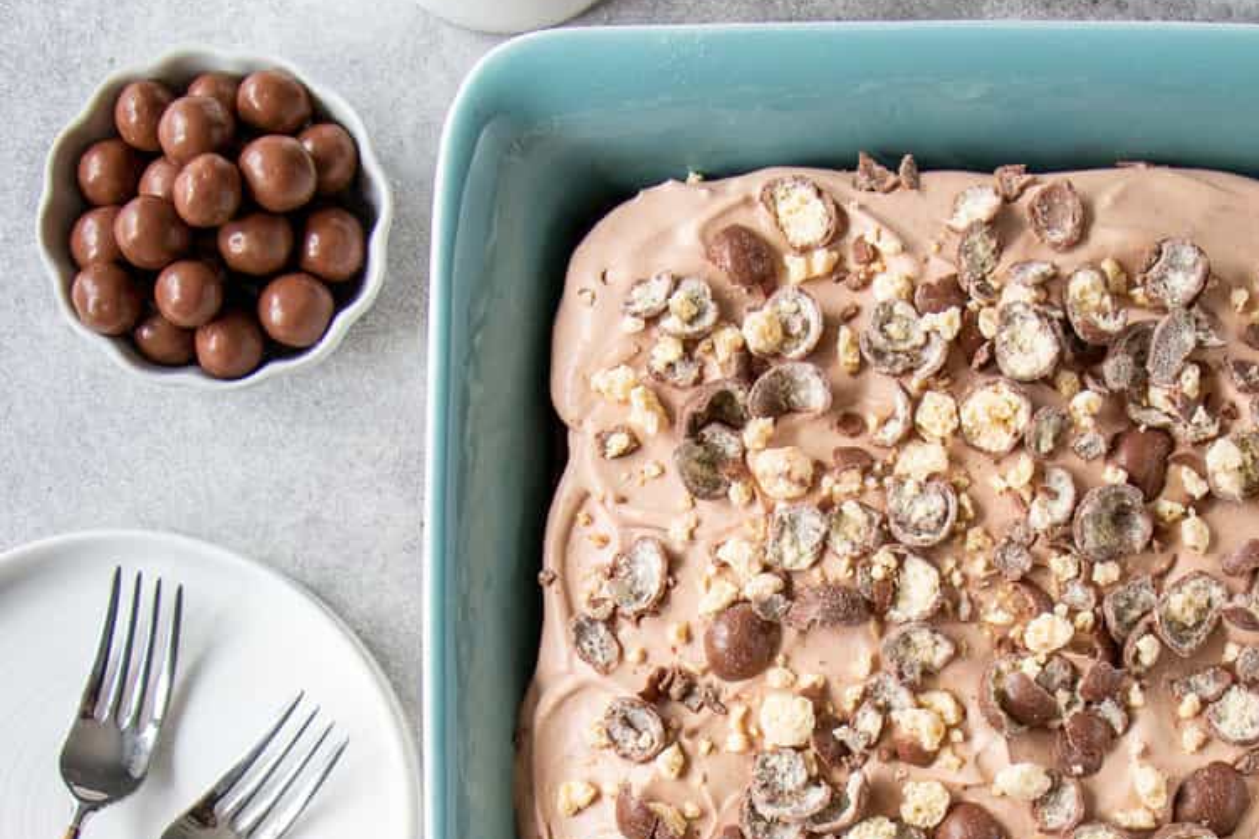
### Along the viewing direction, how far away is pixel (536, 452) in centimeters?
About 62.9 centimeters

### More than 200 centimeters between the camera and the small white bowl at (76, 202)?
Nope

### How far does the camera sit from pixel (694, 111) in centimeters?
About 60.8 centimeters

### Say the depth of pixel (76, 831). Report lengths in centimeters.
About 66.3 centimeters

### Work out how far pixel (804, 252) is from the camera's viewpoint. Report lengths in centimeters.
About 60.5 centimeters

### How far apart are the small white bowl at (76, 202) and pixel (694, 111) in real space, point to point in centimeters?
About 17.1 centimeters

